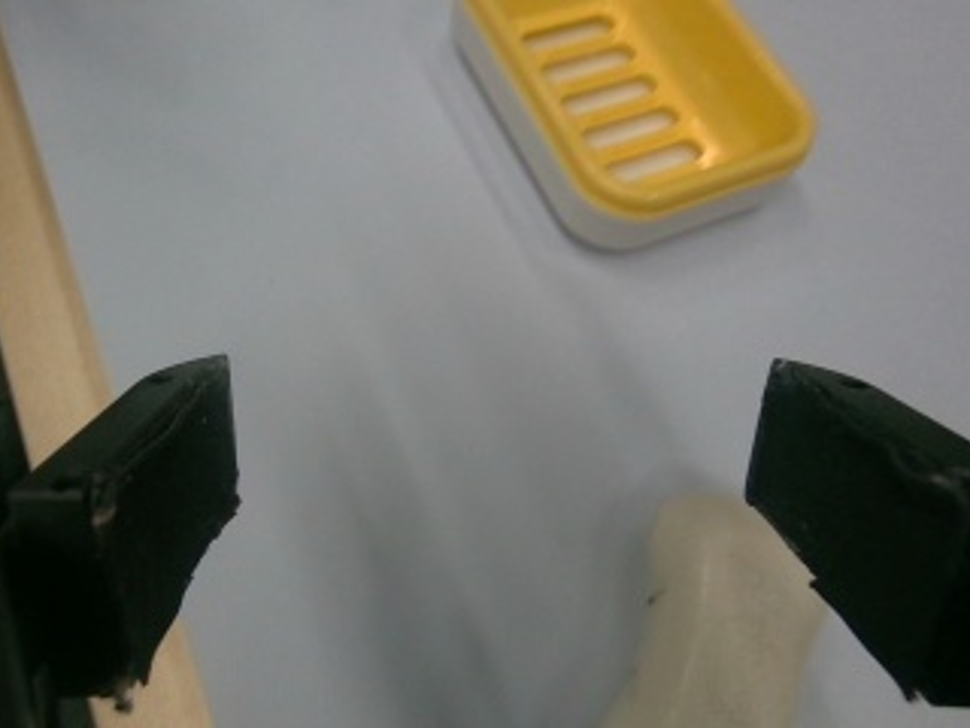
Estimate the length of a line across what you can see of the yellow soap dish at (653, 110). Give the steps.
Real size ≈ 10.6 cm
Edges: (504, 124), (813, 124)
Size in pixels = 813 - 504 = 309 px
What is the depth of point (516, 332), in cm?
22.6
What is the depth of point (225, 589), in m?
0.19
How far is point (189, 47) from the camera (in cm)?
25.9
